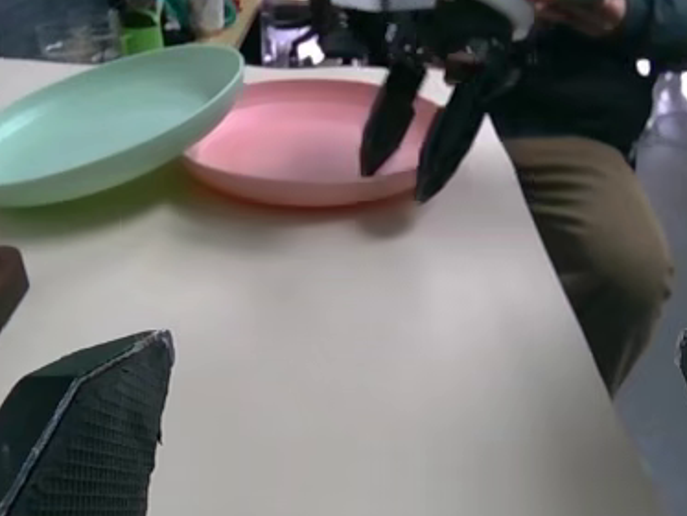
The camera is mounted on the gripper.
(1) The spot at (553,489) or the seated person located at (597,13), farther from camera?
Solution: The seated person located at (597,13).
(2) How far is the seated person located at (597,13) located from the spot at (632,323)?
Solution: About 42.3 centimetres.
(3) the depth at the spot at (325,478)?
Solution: Looks like 24.9 centimetres.
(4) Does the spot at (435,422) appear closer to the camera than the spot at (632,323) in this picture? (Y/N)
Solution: Y
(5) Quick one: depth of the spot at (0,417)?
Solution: I'd say 7.2 centimetres.
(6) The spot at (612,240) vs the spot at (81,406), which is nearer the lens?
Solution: The spot at (81,406) is closer to the camera.
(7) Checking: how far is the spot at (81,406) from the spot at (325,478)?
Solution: Just about 18.6 centimetres.
